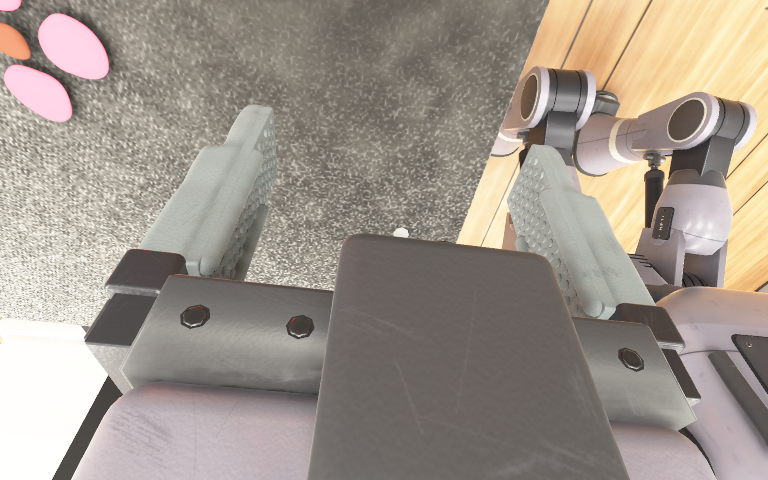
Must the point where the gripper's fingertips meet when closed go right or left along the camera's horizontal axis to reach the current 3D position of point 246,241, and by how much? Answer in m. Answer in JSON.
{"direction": "left", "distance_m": 0.049}

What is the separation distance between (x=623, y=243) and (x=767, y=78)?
25.90 inches

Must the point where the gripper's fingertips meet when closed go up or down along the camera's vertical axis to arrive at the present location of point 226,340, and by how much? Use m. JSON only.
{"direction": "down", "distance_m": 0.049}

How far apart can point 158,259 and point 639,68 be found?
132.2 centimetres

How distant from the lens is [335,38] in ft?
1.13

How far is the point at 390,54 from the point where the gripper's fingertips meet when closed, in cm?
23.7

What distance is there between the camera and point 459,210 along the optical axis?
47.8 centimetres

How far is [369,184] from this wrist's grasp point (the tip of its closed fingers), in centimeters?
30.2

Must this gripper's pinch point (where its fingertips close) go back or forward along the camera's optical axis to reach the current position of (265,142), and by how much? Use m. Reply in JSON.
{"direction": "back", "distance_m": 0.022}

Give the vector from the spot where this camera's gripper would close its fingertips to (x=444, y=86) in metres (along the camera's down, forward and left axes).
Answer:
(-0.111, 0.216, -0.050)

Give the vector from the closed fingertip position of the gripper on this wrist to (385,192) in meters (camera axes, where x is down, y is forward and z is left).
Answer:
(-0.023, 0.307, 0.004)

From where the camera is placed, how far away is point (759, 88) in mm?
1108

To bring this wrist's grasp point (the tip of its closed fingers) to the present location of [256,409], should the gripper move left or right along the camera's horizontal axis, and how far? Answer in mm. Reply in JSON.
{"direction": "left", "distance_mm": 25}

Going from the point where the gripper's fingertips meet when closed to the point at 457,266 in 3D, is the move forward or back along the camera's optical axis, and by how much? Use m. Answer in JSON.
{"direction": "back", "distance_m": 0.100}

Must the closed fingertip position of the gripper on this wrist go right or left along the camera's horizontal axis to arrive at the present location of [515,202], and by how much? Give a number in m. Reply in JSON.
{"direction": "right", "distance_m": 0.046}

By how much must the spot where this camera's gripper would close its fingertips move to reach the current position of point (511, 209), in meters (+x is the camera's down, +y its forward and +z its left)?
(0.020, 0.006, -0.045)

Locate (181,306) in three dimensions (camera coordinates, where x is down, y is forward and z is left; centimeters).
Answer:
(1.2, 6.9, 3.5)

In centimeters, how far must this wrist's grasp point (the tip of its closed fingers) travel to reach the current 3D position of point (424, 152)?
27.7

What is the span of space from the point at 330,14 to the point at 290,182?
185 millimetres

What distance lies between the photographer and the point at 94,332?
7.4 cm
